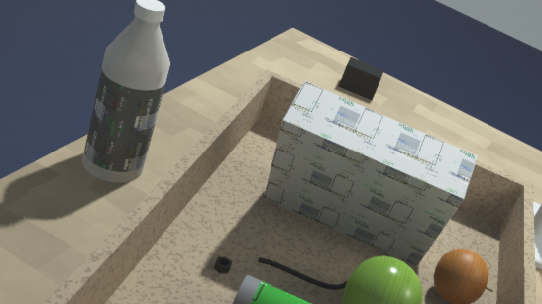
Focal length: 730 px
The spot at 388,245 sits 33 inches from the camera.
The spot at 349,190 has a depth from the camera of 31 inches.
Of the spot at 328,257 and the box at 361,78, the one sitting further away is the box at 361,78.
